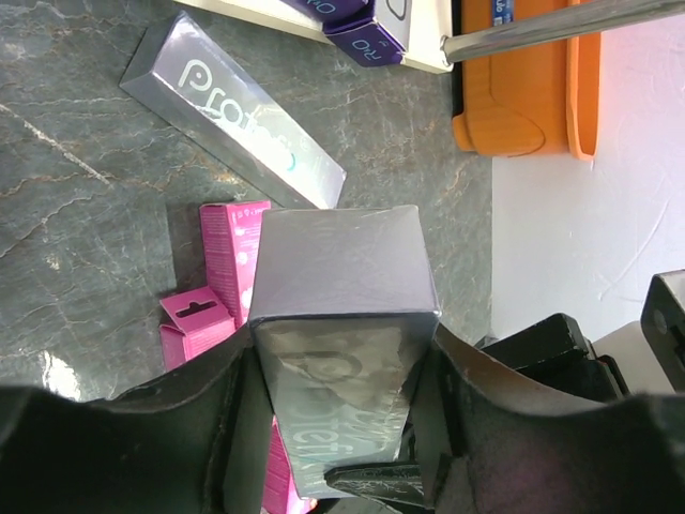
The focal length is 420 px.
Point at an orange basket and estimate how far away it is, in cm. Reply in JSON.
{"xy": [531, 99], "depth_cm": 54.0}
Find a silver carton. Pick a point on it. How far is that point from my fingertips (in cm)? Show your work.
Where the fingertips would meet: pixel (343, 311), depth ~ 14.9 cm
Silver carton: pixel (179, 74), depth ~ 22.5 cm
Ahead = object depth - fingertip depth = 22.5 - 14.9 = 7.6 cm
Right of the fingertips ~ -9.0 cm
Down from the fingertips ~ -11.8 cm
Total distance = sqrt(ahead**2 + right**2 + down**2) = sqrt(7.6**2 + (-9.0)**2 + (-11.8)**2) = 16.7 cm
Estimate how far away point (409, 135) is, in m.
0.518
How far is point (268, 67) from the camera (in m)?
0.325
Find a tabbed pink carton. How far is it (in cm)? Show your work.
Position in the image: (203, 323)
Opposite edges: (161, 338), (220, 304)
Apparent span = sqrt((220 - 161)**2 + (338 - 304)**2) = 68 px
Actual span ~ 4.0 cm
Distance from the camera = focal length * actual span / apparent span = 420 * 4.0 / 68 = 24.7 cm
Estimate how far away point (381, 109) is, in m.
0.463
